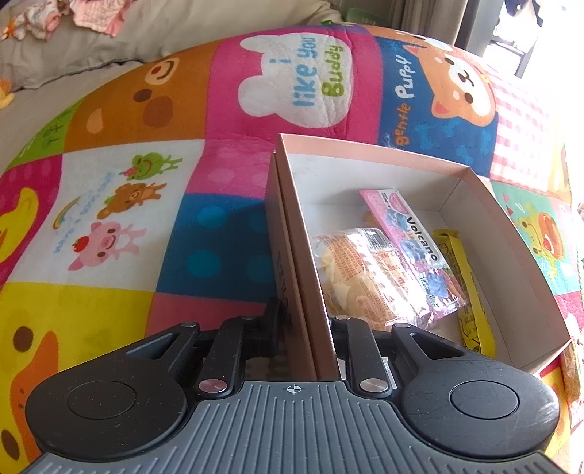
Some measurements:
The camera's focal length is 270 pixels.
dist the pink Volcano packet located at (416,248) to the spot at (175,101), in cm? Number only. 28.6
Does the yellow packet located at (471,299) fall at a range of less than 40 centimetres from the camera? Yep.
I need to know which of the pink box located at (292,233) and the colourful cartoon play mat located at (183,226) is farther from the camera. colourful cartoon play mat
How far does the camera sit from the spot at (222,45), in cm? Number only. 26.2
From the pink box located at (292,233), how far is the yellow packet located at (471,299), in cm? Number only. 15.5
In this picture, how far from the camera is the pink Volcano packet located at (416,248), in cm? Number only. 19.9
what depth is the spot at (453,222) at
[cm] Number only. 24.3
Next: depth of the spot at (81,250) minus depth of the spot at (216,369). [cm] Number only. 11.4
